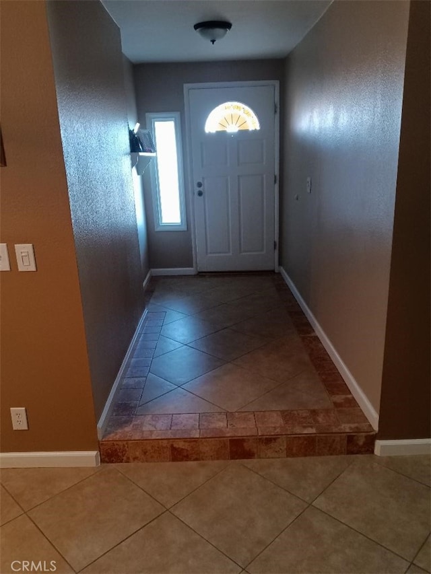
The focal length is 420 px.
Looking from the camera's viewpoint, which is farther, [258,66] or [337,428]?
[258,66]

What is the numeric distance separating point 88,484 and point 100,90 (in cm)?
216

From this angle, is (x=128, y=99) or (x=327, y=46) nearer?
(x=327, y=46)

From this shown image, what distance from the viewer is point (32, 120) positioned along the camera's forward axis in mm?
1748

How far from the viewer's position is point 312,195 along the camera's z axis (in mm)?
3350

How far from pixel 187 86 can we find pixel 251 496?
4.11m

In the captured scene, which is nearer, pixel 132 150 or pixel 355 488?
pixel 355 488

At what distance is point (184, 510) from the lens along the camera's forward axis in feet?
6.11

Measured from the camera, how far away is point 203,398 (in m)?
2.50

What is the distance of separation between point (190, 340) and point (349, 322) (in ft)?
4.24

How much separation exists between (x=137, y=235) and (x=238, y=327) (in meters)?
1.17

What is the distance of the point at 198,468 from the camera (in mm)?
2125

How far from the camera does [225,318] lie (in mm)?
3715

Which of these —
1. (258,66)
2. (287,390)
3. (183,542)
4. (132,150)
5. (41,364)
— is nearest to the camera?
(183,542)

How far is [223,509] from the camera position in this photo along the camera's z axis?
1.86 metres

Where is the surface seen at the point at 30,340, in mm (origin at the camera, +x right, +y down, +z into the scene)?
(-875, 255, 2004)

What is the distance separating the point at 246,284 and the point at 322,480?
285 cm

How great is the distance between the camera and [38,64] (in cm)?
169

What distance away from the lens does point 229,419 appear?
7.47 ft

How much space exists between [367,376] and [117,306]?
1.55m

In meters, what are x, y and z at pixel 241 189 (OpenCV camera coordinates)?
(0.30, -1.12, 4.87)

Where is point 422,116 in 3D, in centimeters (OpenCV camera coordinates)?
(85, -70, 174)

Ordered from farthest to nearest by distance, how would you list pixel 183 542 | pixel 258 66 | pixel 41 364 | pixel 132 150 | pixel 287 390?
pixel 258 66 → pixel 132 150 → pixel 287 390 → pixel 41 364 → pixel 183 542
